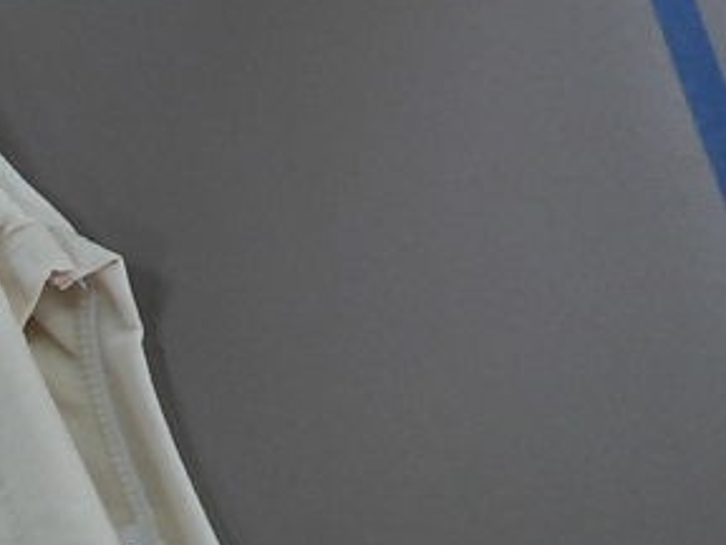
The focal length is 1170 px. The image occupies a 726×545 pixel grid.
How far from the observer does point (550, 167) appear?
285mm

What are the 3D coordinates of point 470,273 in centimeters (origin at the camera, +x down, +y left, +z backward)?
(0.0, -2.5, -27.8)

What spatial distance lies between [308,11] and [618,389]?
0.443 feet

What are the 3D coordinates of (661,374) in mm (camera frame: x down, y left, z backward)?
(23, -66, -258)

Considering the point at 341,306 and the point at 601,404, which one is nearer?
the point at 601,404

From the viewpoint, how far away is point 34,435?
26.0cm

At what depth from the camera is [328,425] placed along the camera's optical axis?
268 millimetres

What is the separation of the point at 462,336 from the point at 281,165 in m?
0.07

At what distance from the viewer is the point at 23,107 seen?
329 mm

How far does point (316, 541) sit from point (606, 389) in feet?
0.24

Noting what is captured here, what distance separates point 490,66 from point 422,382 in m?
0.09

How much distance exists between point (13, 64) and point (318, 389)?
0.14m

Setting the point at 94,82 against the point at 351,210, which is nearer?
the point at 351,210

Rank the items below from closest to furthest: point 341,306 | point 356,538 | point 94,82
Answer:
point 356,538 < point 341,306 < point 94,82

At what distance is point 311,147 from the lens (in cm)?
30.2

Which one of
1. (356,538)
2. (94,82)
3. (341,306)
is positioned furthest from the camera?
(94,82)

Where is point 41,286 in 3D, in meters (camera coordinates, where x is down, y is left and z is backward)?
(0.004, 0.080, -0.289)

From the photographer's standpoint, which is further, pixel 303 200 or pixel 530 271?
pixel 303 200

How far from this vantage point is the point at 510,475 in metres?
0.26

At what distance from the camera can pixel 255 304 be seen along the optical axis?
0.29 meters

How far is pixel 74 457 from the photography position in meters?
0.26

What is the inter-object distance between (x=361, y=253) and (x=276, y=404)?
4.3 cm

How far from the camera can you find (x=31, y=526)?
25.2 centimetres
